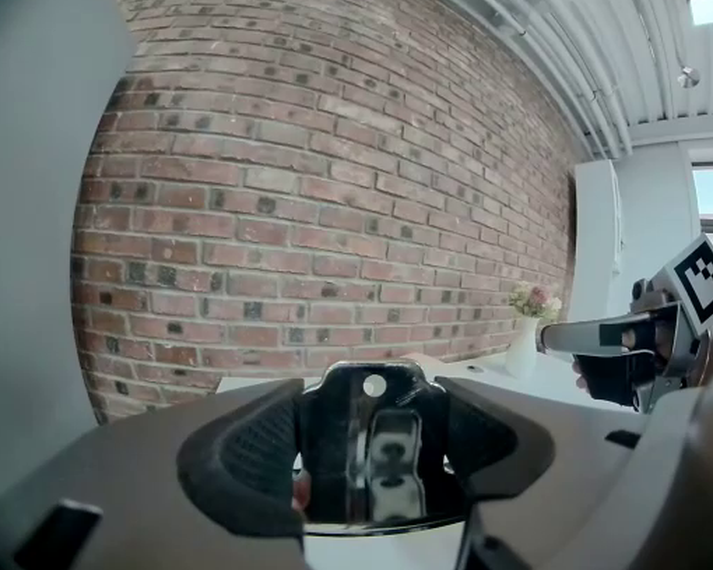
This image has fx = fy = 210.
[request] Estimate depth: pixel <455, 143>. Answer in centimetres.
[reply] 61.1 centimetres, roughly.
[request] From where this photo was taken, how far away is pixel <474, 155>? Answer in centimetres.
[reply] Around 65.1 centimetres.
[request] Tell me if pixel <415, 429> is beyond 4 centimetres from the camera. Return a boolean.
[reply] true
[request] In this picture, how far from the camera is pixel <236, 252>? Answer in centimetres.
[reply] Looks like 44.0 centimetres.
